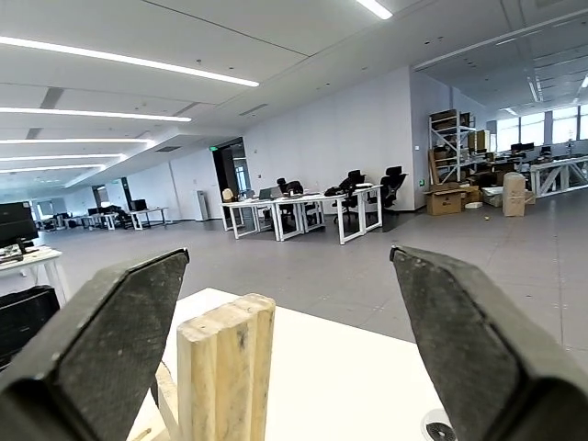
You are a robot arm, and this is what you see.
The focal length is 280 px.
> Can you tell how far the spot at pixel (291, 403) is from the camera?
36.4cm, roughly.
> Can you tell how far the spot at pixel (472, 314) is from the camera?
5.9cm, roughly.
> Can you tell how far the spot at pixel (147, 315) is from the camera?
7.4cm, roughly.
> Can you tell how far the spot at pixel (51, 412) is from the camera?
4.7cm, roughly.
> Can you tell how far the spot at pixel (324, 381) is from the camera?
39.1cm, roughly.
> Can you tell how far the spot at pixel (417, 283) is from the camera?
8.1cm, roughly.
